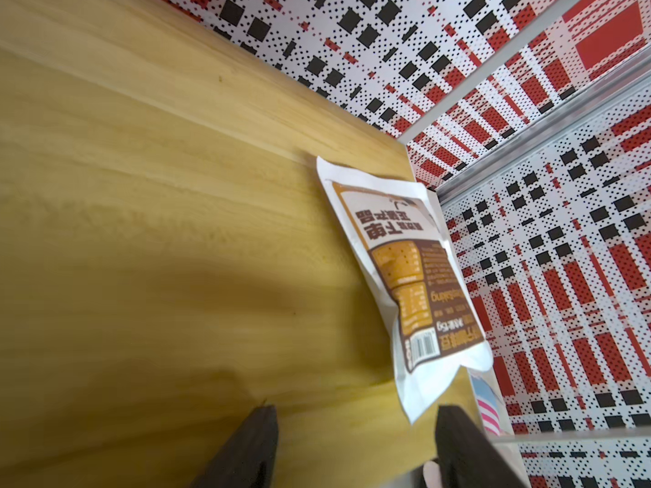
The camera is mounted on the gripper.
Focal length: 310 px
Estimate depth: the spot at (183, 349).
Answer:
9.7 cm.
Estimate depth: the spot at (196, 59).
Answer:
14.7 cm.
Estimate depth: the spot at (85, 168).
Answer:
10.1 cm.
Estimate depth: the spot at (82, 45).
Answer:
11.7 cm.
